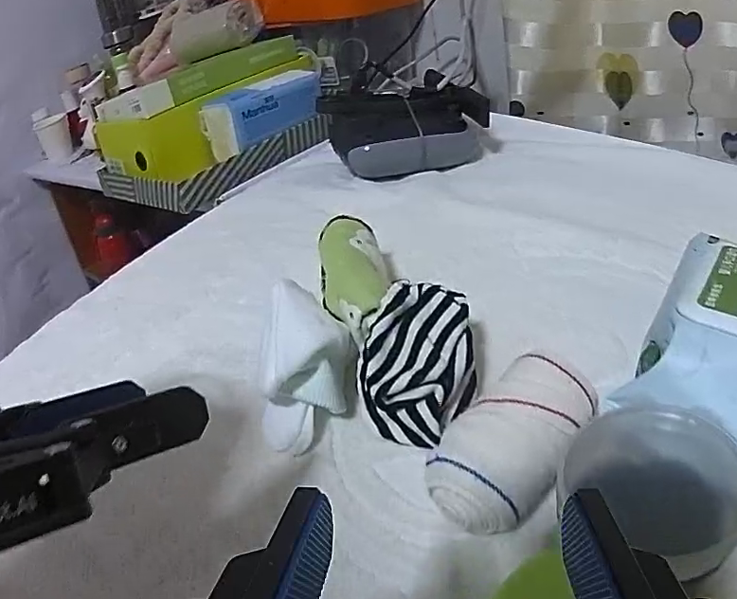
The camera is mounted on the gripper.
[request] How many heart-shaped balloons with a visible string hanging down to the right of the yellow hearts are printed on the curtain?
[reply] One
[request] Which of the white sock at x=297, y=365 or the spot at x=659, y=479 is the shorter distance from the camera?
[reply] the spot at x=659, y=479
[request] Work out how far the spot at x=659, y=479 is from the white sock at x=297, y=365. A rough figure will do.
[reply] 165 millimeters
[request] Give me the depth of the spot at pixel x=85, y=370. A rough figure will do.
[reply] 381 millimeters
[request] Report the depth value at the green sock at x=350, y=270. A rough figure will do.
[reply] 324 millimeters
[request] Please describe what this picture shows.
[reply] The picture shows a gripper's view of a green item, a white folded cloth item, a black-and-white striped fabric item and a rolled white bandage-like item, with a headset-like device and stacked boxes in the background.
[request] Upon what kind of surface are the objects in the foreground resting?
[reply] A white cloth-like surface
